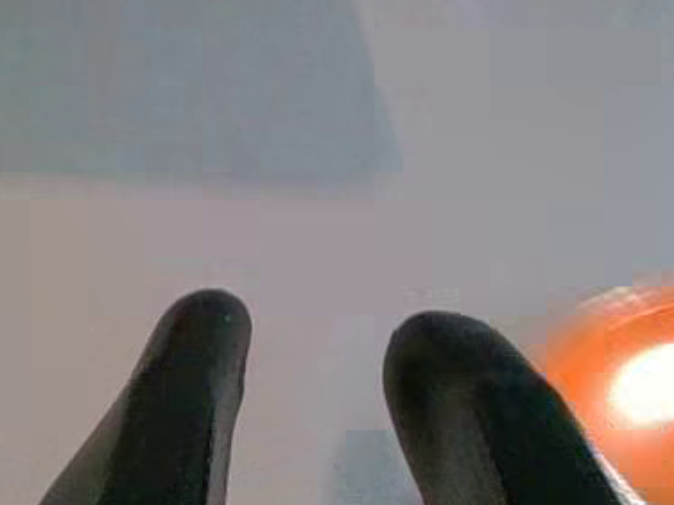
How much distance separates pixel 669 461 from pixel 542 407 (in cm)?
14.0

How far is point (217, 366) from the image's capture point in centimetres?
8.2

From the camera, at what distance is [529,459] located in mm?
69

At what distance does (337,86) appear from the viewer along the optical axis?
1.148 feet

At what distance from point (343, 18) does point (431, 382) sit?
0.355 meters

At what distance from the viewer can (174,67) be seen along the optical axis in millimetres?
349

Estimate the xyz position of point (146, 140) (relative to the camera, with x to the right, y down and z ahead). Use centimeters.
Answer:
(-7.9, -4.6, 29.7)

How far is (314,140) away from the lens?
31.0 centimetres

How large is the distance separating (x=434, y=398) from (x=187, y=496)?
37 millimetres

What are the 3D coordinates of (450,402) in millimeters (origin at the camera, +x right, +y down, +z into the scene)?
(13, 17, 84)

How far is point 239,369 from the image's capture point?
0.311 feet

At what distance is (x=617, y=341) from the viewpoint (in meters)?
0.221

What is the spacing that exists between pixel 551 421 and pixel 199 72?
12.05 inches

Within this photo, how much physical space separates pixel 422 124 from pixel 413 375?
24.4 centimetres

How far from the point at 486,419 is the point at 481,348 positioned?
0.015 metres

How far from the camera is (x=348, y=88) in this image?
349 mm

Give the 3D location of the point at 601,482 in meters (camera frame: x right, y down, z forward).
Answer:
(0.024, 0.021, 0.068)

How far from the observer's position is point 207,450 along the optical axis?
0.067 meters
